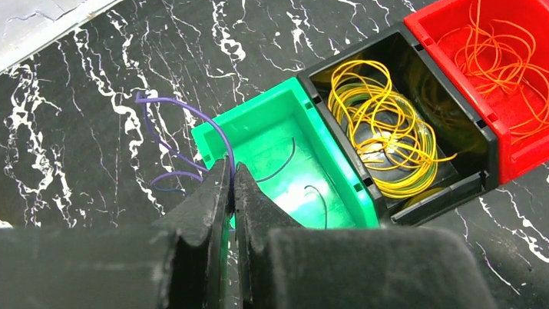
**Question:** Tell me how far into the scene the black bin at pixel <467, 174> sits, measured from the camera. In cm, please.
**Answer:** That's 33.3 centimeters.

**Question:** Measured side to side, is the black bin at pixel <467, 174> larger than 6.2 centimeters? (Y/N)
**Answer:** Y.

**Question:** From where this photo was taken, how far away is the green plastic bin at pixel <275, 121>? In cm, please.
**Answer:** Estimated at 38.7 centimeters.

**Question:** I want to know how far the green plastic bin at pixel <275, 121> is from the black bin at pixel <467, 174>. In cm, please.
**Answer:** Roughly 20.4 centimeters.

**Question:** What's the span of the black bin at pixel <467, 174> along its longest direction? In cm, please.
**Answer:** It measures roughly 18.1 centimeters.

